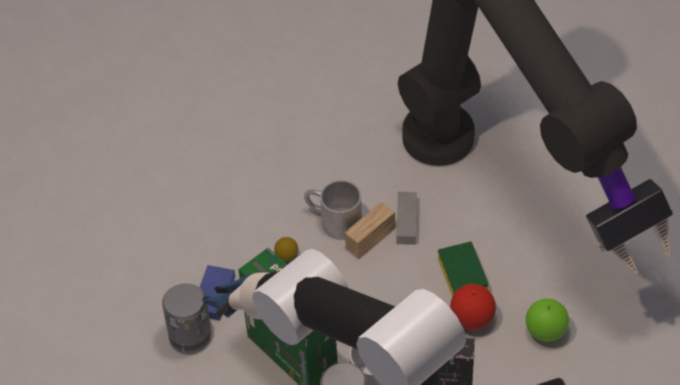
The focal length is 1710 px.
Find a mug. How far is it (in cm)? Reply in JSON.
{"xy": [337, 207], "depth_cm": 307.5}
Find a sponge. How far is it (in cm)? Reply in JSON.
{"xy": [461, 266], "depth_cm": 296.1}
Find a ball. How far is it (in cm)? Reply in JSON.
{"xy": [286, 249], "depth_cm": 298.3}
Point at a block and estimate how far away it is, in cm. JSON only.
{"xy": [406, 217], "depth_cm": 303.4}
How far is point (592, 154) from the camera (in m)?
2.60
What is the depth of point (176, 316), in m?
2.82
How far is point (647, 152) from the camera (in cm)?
313.7
